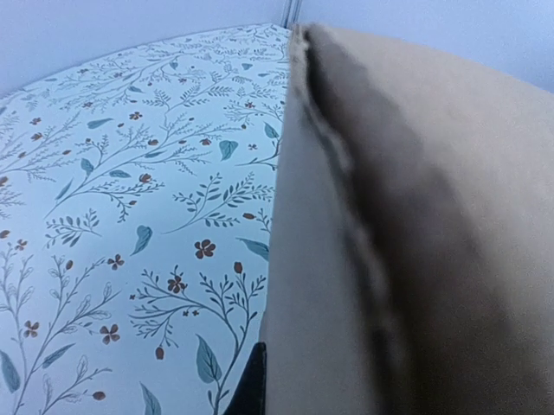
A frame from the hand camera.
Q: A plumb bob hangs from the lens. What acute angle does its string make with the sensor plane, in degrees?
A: 48
